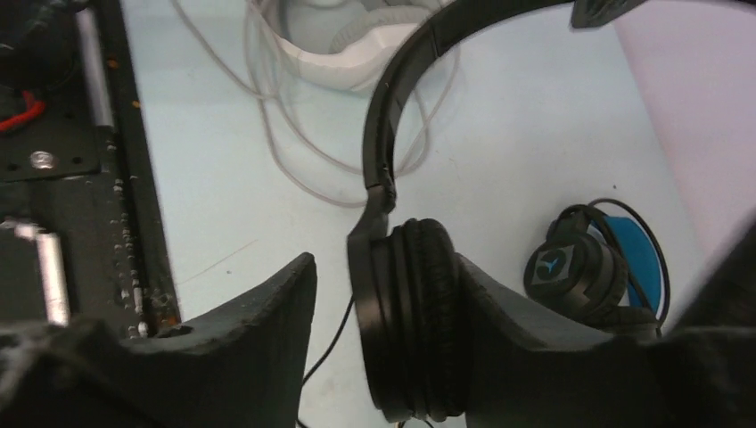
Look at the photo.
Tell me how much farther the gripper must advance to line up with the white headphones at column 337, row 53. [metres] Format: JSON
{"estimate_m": 0.265}

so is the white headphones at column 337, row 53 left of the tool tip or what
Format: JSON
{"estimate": true}

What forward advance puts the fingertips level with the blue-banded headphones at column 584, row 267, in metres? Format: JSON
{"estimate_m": 0.116}

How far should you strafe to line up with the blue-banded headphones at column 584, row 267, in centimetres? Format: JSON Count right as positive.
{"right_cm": 20.0}

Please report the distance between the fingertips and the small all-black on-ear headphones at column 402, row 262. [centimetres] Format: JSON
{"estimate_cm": 3.3}

